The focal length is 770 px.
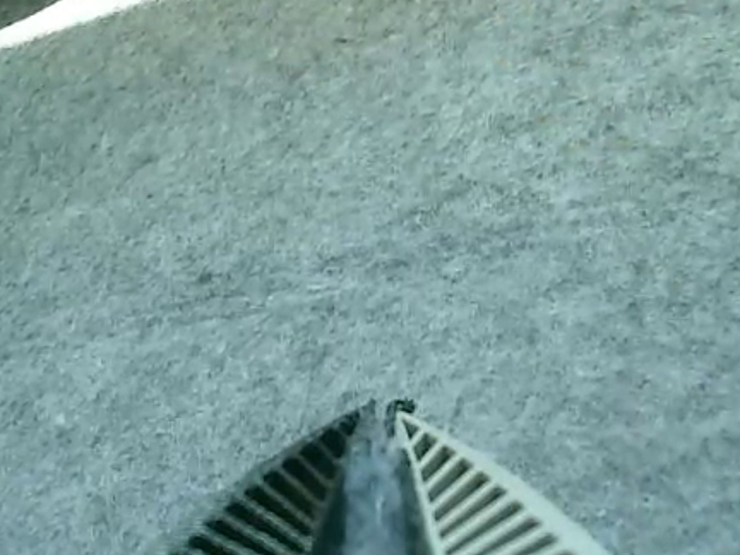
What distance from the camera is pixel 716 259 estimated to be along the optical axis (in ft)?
0.58

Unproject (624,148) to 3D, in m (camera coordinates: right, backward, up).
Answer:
(0.066, -0.200, 0.034)

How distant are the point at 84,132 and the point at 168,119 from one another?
0.137 feet

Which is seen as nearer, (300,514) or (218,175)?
(300,514)

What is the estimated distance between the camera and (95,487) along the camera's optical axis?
22.4 cm

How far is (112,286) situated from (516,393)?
14.5 cm

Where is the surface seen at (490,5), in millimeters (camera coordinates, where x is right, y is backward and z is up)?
(38, -245, 85)

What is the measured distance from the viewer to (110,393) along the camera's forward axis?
0.782 ft

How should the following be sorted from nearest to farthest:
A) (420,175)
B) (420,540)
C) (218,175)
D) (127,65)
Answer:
(420,540)
(420,175)
(218,175)
(127,65)

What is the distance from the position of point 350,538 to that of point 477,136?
139 millimetres

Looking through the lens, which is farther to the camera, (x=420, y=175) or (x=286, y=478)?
(x=420, y=175)

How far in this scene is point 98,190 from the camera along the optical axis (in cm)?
28.7

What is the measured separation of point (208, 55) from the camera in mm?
296

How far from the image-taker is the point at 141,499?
0.706 ft

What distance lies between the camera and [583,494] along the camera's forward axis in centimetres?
16.5

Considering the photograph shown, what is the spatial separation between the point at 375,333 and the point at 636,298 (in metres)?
0.07

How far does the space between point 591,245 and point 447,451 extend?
0.09 metres

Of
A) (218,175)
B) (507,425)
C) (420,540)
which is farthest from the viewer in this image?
(218,175)

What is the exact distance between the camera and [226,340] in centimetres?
22.8

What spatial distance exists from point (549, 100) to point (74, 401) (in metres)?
0.17

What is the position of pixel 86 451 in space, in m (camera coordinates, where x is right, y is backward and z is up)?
(-0.084, -0.232, -0.052)

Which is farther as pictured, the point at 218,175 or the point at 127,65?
the point at 127,65

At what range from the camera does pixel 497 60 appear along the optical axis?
23.2 centimetres
